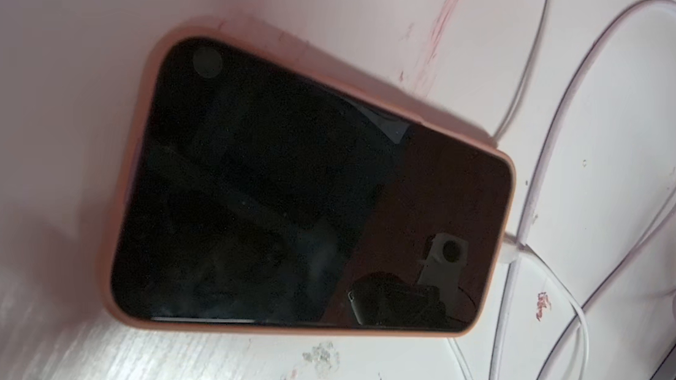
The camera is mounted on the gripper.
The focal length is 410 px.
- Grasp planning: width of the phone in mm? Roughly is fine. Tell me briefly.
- Roughly 77 mm.
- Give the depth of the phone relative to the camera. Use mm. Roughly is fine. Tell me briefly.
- That's 129 mm.
